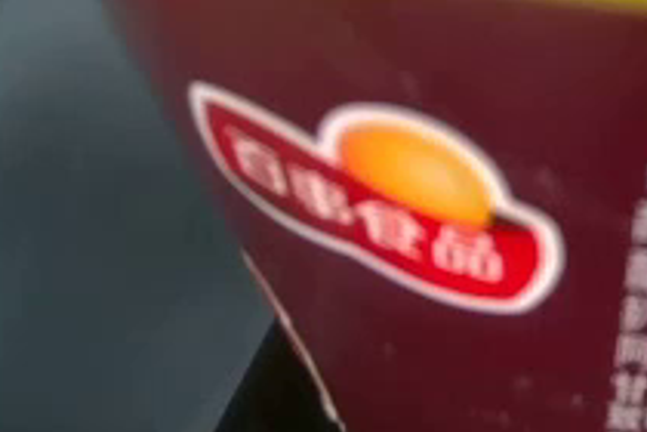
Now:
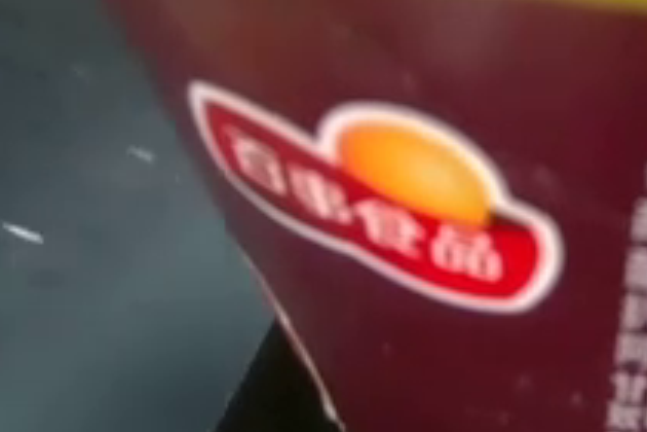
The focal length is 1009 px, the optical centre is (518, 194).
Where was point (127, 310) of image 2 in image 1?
[39, 43]
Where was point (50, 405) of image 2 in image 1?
out of view
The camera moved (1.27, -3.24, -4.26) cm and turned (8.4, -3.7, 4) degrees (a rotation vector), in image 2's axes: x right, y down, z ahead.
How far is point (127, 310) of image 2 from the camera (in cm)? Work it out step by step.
In image 1: (39, 43)
Lens distortion: small
Corrected for the turn = (39, 43) rotated by (-8.4, 3.7, -4) degrees = (116, 224)
Disparity in y = 224 - 310 = -86 px
Pixels from centre = 224 - 194 = 30 px
Depth = (focal length × move down - pixels from centre × move ahead) / disparity = (1009 × (-3.24) - 30 × (-4.26)) / (-86) = (-3269.16 - (-127.8)) / (-86) = -3141.36 / (-86) = 36.5 cm
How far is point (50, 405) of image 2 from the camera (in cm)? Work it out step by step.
In image 1: out of view, so can't triangulate
Estimated depth ≈ 33.3 cm
